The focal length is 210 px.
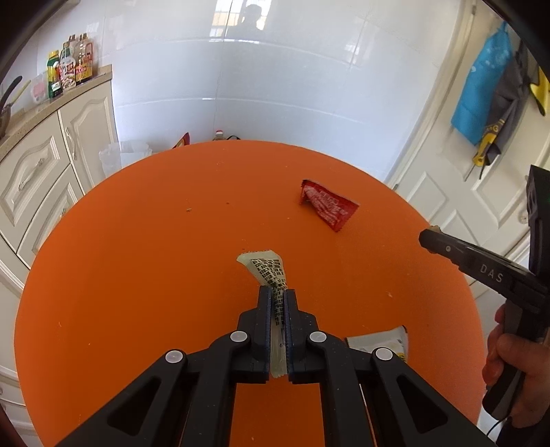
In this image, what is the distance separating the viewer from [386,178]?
42.41 inches

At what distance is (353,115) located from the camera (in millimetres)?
796

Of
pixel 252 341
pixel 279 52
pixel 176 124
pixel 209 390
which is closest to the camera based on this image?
pixel 209 390

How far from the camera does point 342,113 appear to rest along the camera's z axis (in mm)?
793

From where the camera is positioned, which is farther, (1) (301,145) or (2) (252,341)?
(1) (301,145)

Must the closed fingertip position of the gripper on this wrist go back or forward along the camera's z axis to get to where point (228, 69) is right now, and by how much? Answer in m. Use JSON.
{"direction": "forward", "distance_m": 0.504}

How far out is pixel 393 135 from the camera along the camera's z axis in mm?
851

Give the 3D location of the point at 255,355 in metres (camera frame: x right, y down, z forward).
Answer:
(-0.006, 0.043, 0.066)

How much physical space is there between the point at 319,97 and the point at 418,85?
1.576 feet

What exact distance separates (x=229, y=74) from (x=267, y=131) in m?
0.317

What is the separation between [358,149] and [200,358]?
1.082 m

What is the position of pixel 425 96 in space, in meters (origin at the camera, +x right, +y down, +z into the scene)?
(0.710, -0.629, 0.648)

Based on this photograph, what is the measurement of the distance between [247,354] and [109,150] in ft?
3.045

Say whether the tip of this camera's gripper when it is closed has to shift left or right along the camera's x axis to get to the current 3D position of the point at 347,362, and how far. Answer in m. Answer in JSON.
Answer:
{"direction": "right", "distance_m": 0.024}

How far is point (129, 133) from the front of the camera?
30.87 inches

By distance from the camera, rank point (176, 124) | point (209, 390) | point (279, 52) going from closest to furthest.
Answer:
point (209, 390), point (279, 52), point (176, 124)

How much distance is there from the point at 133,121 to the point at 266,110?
2.084ft

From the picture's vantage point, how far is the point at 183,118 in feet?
2.614

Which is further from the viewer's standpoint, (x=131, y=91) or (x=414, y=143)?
(x=414, y=143)

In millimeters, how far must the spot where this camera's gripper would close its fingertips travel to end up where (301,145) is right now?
926

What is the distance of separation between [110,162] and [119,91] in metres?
0.344

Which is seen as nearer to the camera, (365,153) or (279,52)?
(279,52)

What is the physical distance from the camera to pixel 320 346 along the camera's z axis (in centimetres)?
6.5

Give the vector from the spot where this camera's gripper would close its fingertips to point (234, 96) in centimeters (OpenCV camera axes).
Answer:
(-15.2, -58.7, 60.4)

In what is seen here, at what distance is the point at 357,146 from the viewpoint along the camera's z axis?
0.925 meters

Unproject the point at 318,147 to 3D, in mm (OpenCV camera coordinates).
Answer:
(215, -402, 942)

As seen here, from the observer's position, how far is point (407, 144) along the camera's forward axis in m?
0.880
